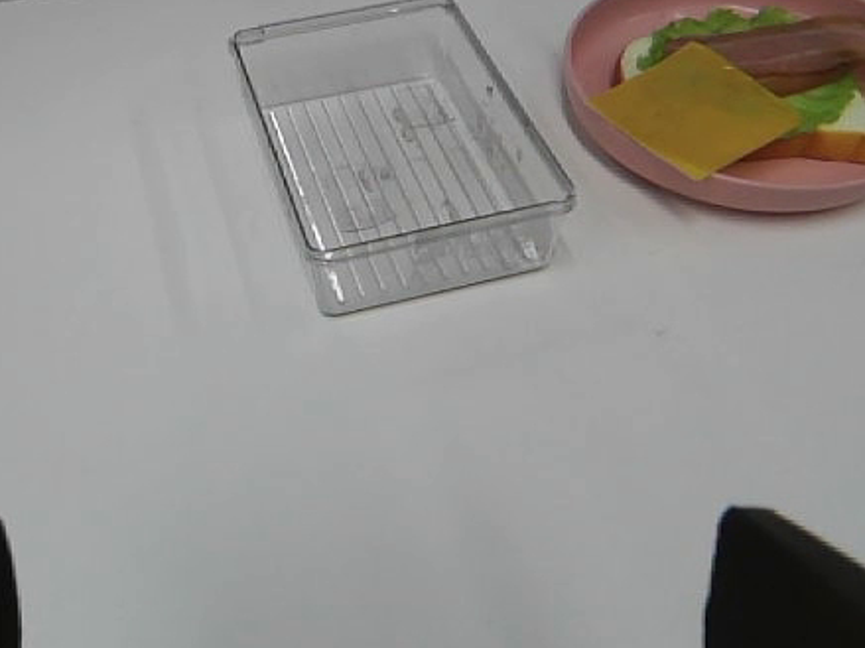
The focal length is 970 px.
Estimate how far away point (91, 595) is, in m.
0.381
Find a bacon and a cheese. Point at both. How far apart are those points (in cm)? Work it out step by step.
Bacon: at (791, 58), depth ~ 53.8 cm
Cheese: at (694, 111), depth ~ 52.5 cm
Offset across the image ~ 6.5 cm
Depth offset = 53.8 - 52.5 = 1.3 cm
Straight-line distance = sqrt(offset across the image**2 + depth offset**2) = sqrt(6.5**2 + 1.3**2) = 6.6 cm
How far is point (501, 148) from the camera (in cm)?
53.4
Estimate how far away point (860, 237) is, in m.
0.506
